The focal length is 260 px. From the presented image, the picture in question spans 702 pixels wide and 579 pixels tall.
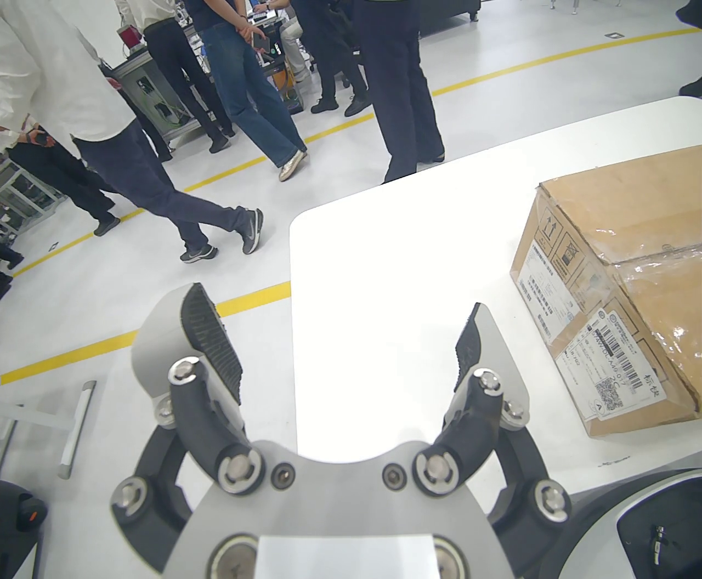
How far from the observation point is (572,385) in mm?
282

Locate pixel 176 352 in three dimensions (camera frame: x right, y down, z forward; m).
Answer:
(-0.056, 0.021, 0.087)

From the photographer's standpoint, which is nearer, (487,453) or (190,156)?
(487,453)

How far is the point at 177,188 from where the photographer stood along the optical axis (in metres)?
2.300

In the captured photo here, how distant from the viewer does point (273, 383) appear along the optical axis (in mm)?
1072

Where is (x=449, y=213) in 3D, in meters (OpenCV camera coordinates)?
(0.205, -0.147, 0.488)

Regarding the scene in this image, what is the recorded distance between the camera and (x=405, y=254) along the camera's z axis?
0.472 meters

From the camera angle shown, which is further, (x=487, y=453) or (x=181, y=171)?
(x=181, y=171)

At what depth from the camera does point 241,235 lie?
1531 millimetres

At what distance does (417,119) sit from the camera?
1.347 m

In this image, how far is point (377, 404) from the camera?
356 millimetres

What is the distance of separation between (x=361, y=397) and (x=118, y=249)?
251.6cm

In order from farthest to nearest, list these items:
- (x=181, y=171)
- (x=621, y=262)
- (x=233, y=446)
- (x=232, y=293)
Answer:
(x=181, y=171) → (x=232, y=293) → (x=621, y=262) → (x=233, y=446)

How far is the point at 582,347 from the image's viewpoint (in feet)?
0.841

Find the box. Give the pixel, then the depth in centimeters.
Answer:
(621, 262), 20.2 centimeters

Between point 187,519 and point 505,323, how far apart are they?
15.92 inches

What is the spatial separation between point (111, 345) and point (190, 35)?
278.0 cm

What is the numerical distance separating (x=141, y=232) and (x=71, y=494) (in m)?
1.792
